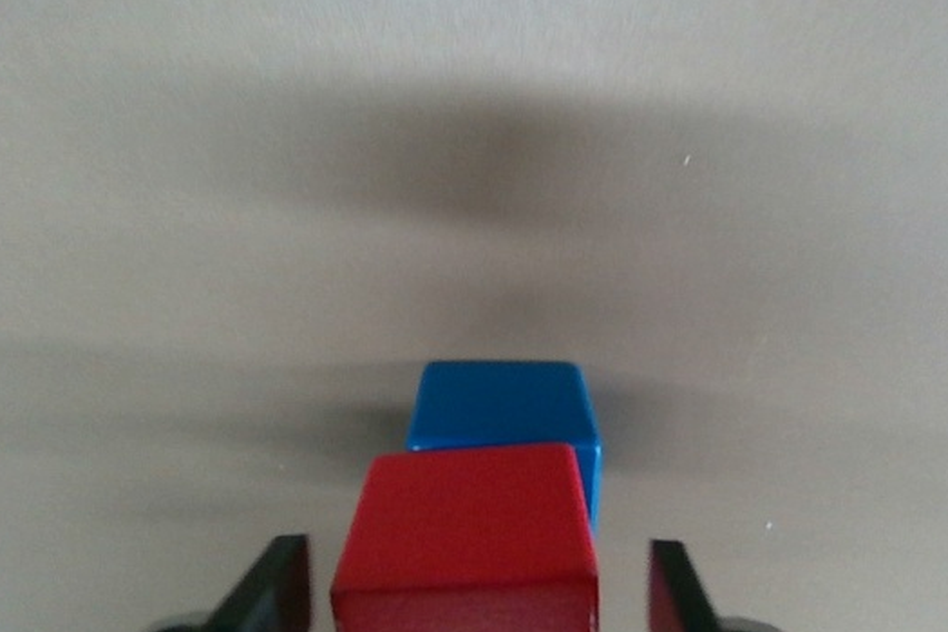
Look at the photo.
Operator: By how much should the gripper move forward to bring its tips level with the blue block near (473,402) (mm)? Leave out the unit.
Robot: 33
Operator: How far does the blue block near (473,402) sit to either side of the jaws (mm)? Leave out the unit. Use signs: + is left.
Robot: 5
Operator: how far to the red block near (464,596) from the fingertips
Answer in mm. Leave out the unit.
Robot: 41
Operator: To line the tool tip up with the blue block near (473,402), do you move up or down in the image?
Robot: up
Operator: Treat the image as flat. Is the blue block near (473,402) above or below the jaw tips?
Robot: above
